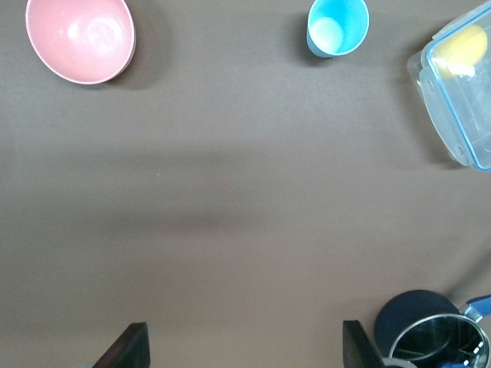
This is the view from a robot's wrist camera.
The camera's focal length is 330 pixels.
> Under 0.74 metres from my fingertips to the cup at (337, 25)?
Yes.
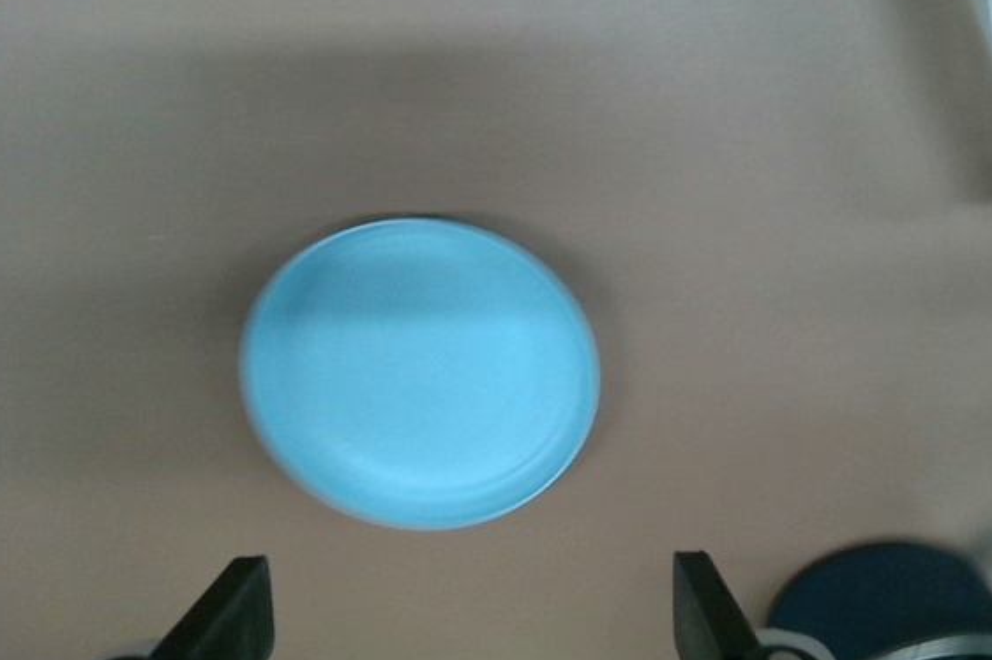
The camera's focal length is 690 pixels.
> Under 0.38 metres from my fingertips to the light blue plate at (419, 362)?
Yes.
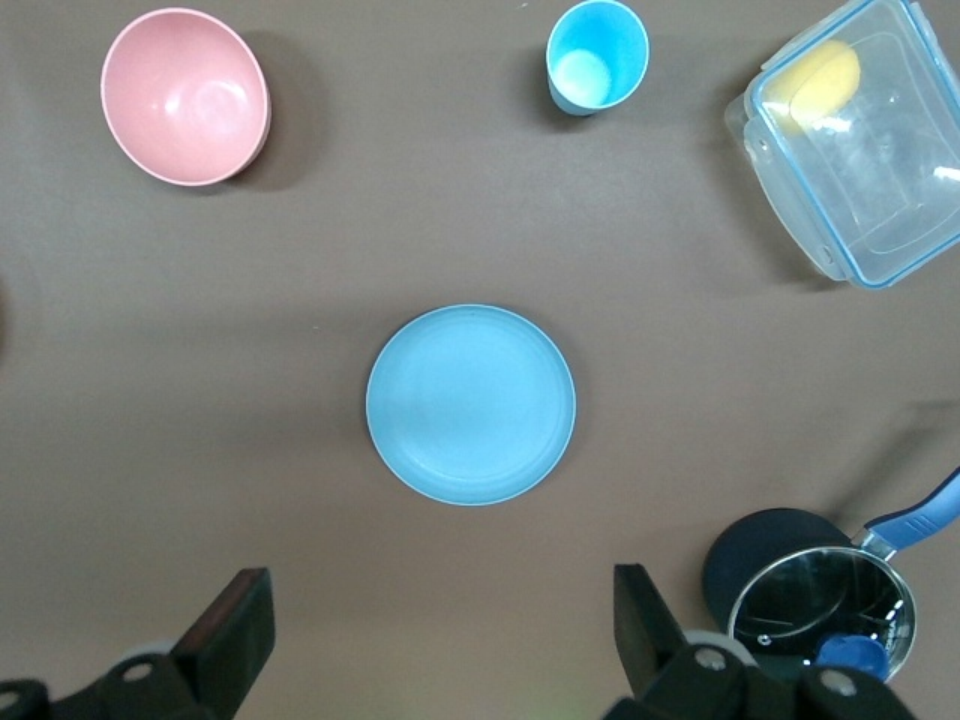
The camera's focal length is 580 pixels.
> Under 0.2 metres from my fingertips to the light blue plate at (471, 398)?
No.
